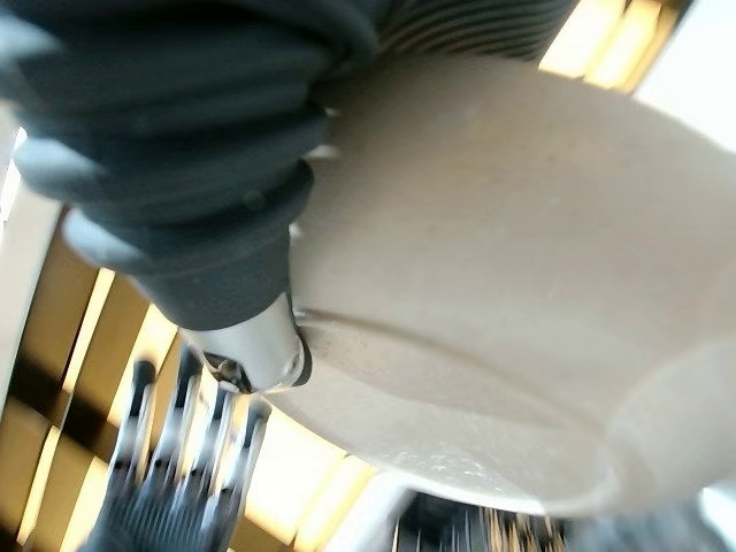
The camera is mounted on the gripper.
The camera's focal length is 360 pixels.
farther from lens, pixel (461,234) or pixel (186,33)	Pixel (461,234).
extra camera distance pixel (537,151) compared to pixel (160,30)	0.033 m.
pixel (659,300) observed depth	0.091 m.
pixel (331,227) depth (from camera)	0.098 m.
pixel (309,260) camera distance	0.105 m.
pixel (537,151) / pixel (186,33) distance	0.072 m.
